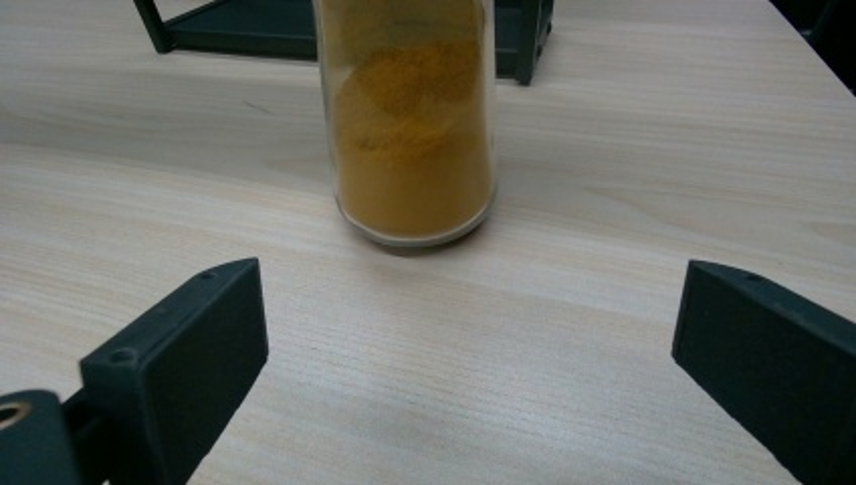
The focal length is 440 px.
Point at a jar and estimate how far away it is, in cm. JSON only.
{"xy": [404, 51], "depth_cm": 17.8}
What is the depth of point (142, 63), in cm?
45.1
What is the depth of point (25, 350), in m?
0.196
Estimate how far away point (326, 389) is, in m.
0.179
